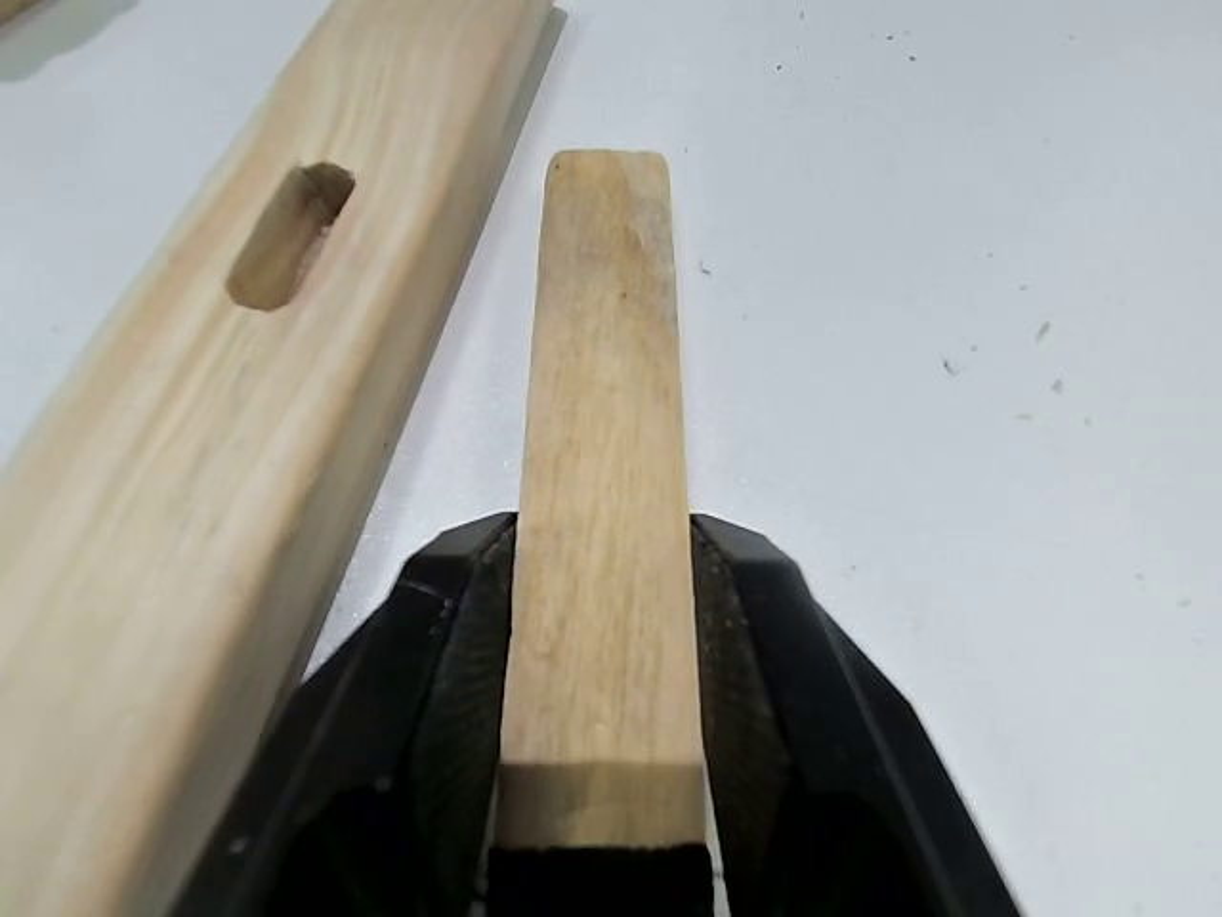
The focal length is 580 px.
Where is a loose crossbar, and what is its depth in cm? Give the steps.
Location: (596, 480)
Opposite edges: (520, 499), (686, 499)
Size in pixels = 686 - 520 = 166 px
True size ~ 2.6 cm
Depth = focal length * true size / size in pixels = 580 * 2.6 / 166 = 9.1 cm
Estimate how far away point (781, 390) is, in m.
0.116
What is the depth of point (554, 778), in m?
0.070
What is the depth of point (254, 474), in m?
0.081
